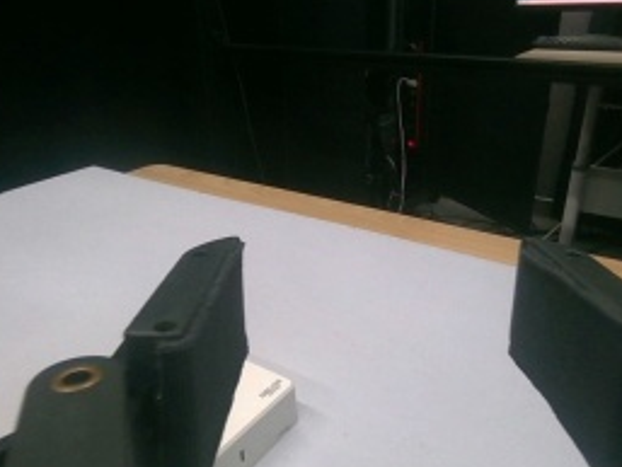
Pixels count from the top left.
line length the power strip at (x=257, y=414) to the spot at pixel (x=136, y=88):
1.2 m.
the spot at pixel (x=13, y=119)/the power strip at (x=257, y=414) farther from lens:
The spot at pixel (x=13, y=119).
farther from lens, the spot at pixel (x=156, y=131) or the spot at pixel (x=456, y=281):
The spot at pixel (x=156, y=131).
the spot at pixel (x=456, y=131) camera depth:
2.2 m.
nearer of the spot at pixel (x=136, y=88) and the spot at pixel (x=320, y=97):
The spot at pixel (x=136, y=88).
